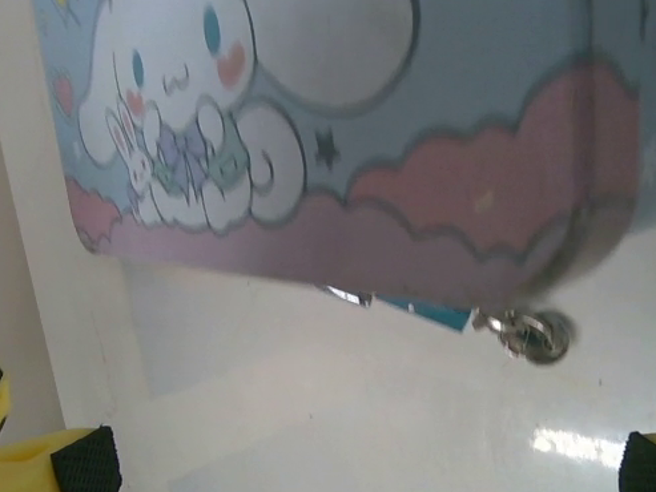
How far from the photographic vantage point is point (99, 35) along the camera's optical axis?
5.23 inches

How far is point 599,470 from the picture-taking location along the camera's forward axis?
0.13 metres

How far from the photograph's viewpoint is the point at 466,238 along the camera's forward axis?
0.215 feet

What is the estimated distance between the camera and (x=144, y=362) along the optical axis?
1.221ft

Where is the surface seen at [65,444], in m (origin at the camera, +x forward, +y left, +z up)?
(0.083, 0.041, -0.032)

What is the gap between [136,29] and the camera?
0.12 metres

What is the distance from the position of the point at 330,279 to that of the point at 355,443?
14.1cm

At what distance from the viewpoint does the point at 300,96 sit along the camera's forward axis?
8.1cm

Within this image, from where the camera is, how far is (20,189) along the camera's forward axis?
56.8 centimetres

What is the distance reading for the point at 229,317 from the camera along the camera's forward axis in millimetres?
266

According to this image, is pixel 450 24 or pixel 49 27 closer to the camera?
pixel 450 24

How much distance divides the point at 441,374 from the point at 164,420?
260 millimetres

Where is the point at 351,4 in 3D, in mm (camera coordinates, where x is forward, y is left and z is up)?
(71, -3, 32)

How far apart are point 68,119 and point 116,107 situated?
3.8 centimetres

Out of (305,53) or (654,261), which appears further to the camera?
(654,261)

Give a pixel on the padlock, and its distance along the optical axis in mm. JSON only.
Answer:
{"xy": [544, 338], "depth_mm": 136}

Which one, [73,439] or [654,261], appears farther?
[654,261]

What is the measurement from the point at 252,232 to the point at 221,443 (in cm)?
23.7
